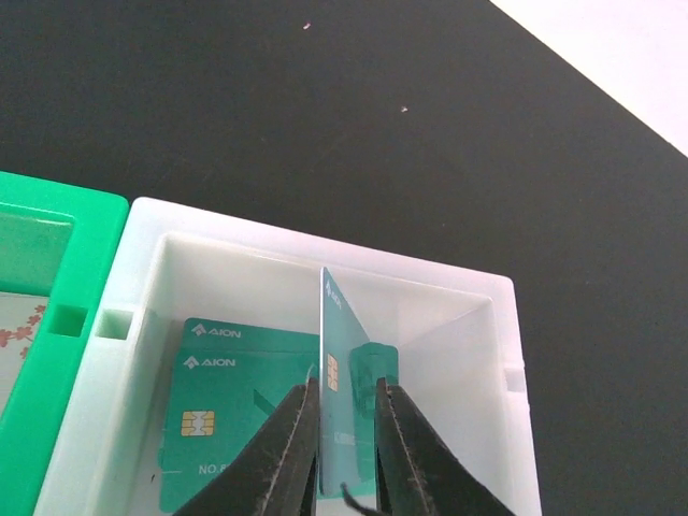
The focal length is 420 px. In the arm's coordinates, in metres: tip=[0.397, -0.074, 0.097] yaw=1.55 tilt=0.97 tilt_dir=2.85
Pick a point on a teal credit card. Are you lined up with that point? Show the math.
Teal credit card: pixel (234, 370)
Spot straight below the gripper: (342, 409)
Offset right in the picture ≈ -0.018 m
Offset up in the picture ≈ 0.022 m
Picture right, in the arm's axes = (cos(yaw), sin(yaw)) = (cos(1.55), sin(1.55)) = (0.021, 1.000)
Picture up, in the arm's axes = (-sin(yaw), cos(yaw)) = (-1.000, 0.021)
Move = offset right × picture right + offset up × picture up = -0.018 × (0.021, 1.000) + 0.022 × (-1.000, 0.021) = (-0.022, -0.018) m
Target = tip + move = (0.397, -0.074) + (-0.022, -0.018) = (0.375, -0.092) m
Distance to move = √((-0.022)² + (-0.018)²) = 0.028 m
Lined up (within 0.02 m)? 0.028 ≥ 0.02, so no
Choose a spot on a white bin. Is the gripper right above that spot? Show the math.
White bin: pixel (187, 262)
Spot straight below the gripper: (342, 409)
Offset right in the picture ≈ -0.041 m
Offset up in the picture ≈ 0.041 m
Picture right, in the arm's axes = (cos(yaw), sin(yaw)) = (cos(1.55), sin(1.55)) = (0.021, 1.000)
Picture up, in the arm's axes = (-sin(yaw), cos(yaw)) = (-1.000, 0.021)
Move = offset right × picture right + offset up × picture up = -0.041 × (0.021, 1.000) + 0.041 × (-1.000, 0.021) = (-0.042, -0.040) m
Target = tip + move = (0.397, -0.074) + (-0.042, -0.040) = (0.355, -0.114) m
Distance to move = √((-0.042)² + (-0.040)²) = 0.058 m
Lined up (within 0.02 m)? 0.058 ≥ 0.02, so no
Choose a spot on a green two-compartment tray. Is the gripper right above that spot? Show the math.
Green two-compartment tray: pixel (60, 230)
Spot straight below the gripper: (342, 409)
Offset right in the picture ≈ -0.073 m
Offset up in the picture ≈ 0.041 m
Picture right, in the arm's axes = (cos(yaw), sin(yaw)) = (cos(1.55), sin(1.55)) = (0.021, 1.000)
Picture up, in the arm's axes = (-sin(yaw), cos(yaw)) = (-1.000, 0.021)
Move = offset right × picture right + offset up × picture up = -0.073 × (0.021, 1.000) + 0.041 × (-1.000, 0.021) = (-0.043, -0.072) m
Target = tip + move = (0.397, -0.074) + (-0.043, -0.072) = (0.354, -0.146) m
Distance to move = √((-0.043)² + (-0.072)²) = 0.084 m
Lined up (within 0.02 m)? 0.084 ≥ 0.02, so no
